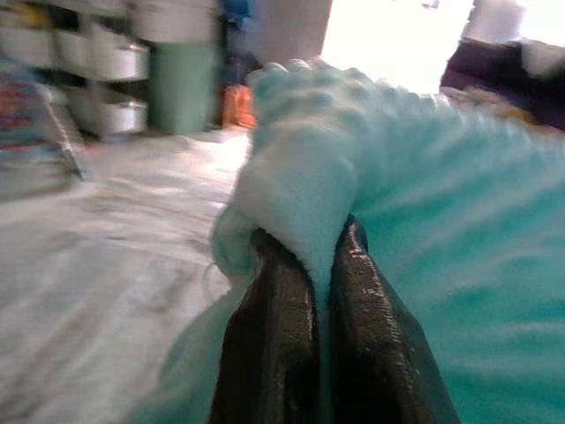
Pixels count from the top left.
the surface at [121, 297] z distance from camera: 1.060 m.
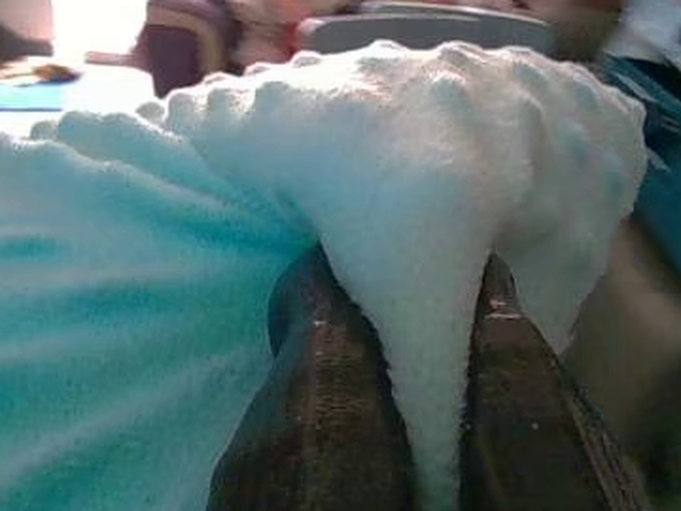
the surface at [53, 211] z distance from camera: 0.130 m.
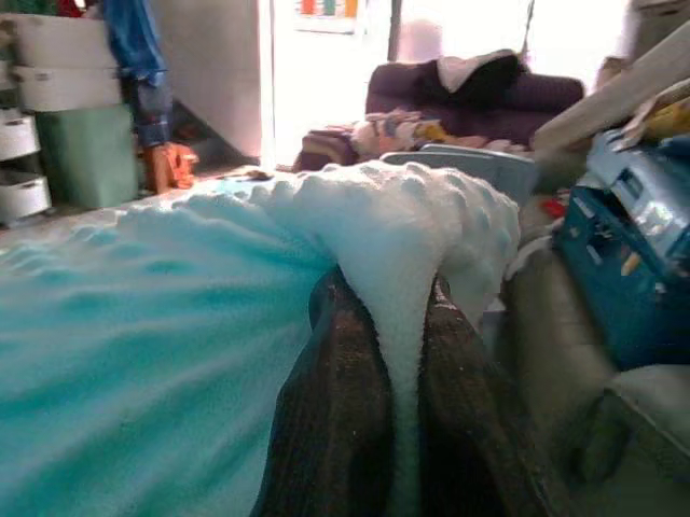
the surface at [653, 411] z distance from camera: 0.560 m.
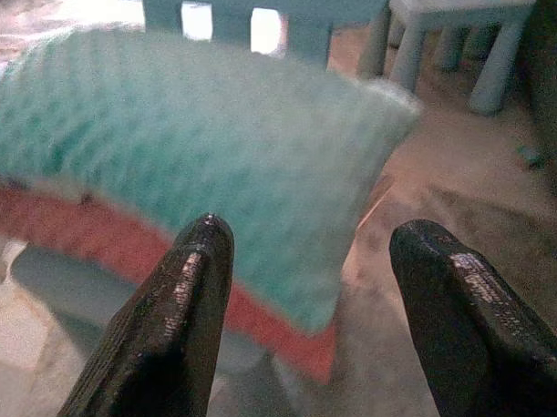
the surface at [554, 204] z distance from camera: 0.812 m.
